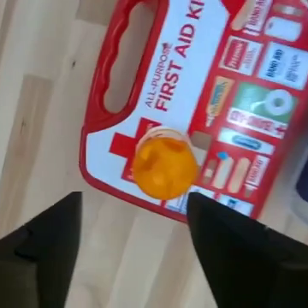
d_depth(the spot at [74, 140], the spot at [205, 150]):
86 millimeters
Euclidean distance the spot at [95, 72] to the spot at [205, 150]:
118 millimeters
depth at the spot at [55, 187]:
325 millimeters
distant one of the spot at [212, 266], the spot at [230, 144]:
the spot at [230, 144]
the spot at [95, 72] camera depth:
246 millimeters
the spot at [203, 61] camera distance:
227 millimeters
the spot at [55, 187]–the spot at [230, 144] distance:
208 millimeters
